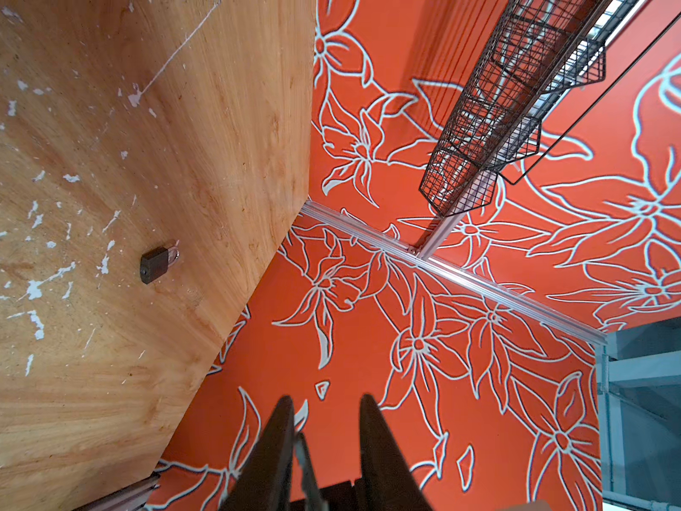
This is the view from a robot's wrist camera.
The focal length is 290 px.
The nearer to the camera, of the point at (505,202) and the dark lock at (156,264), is the dark lock at (156,264).
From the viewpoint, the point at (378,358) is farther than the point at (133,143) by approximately 54 cm.
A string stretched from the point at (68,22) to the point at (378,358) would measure 77 cm.
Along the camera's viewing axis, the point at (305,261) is 87 cm out.
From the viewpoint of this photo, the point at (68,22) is 16 cm away.
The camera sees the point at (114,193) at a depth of 24 cm.
